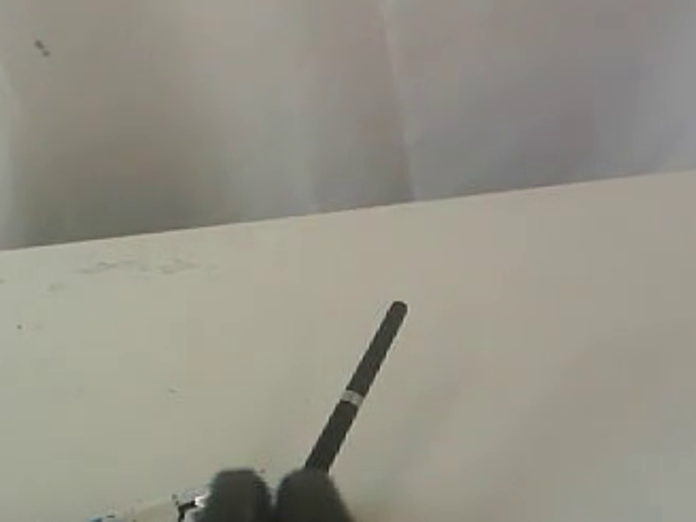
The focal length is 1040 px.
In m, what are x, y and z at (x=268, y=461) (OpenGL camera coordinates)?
(-0.038, -0.095, -0.495)

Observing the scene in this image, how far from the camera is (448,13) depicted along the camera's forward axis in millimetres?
627

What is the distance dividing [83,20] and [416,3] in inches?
7.94

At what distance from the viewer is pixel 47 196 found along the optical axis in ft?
2.360

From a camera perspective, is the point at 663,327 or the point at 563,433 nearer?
the point at 563,433

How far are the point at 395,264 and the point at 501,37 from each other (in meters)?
0.156

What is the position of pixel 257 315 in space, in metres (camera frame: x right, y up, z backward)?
(-0.050, -0.030, -0.572)

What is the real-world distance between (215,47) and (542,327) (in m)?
0.264

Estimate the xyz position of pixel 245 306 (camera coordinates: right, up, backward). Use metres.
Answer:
(-0.057, -0.025, -0.580)

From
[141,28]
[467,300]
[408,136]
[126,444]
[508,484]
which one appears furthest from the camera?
[408,136]

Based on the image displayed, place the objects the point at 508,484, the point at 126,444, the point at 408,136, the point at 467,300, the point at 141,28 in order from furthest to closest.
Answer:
1. the point at 408,136
2. the point at 141,28
3. the point at 467,300
4. the point at 126,444
5. the point at 508,484

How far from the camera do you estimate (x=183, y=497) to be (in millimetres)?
454

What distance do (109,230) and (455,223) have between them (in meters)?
0.265

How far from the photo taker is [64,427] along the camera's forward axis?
1.730 ft

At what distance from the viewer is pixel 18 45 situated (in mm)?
646

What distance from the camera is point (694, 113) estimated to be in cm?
67.2

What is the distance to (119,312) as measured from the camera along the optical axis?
59.0 centimetres

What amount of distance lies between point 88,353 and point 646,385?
28.9 centimetres

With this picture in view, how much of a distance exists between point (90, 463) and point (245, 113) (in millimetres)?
263

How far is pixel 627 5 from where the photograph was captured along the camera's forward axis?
625 mm

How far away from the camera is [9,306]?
60.8 centimetres

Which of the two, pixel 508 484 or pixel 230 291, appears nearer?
pixel 508 484

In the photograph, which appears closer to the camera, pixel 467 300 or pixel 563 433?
pixel 563 433
